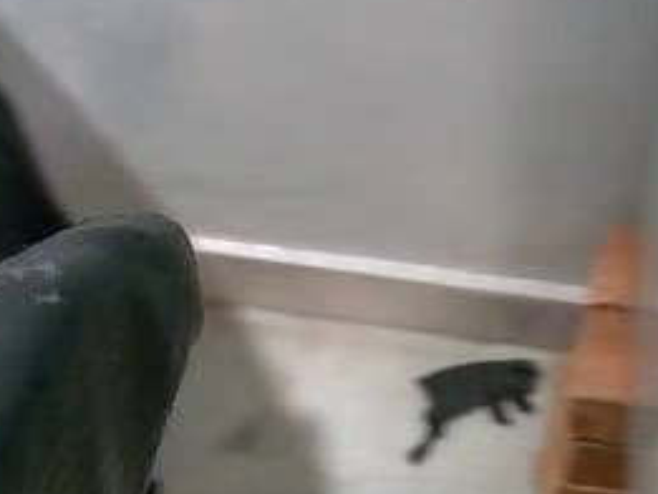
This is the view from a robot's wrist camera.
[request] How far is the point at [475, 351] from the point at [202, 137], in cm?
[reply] ~33.5 cm
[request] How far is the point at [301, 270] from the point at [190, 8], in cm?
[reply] ~29.0 cm
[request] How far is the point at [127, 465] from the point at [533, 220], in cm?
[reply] ~86.2 cm
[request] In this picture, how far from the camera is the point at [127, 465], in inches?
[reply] The camera is 3.4 in from the point at [127, 465].
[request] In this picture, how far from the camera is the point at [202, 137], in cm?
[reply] Close to 95.2 cm.
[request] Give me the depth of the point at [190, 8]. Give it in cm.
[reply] Roughly 85.9 cm.
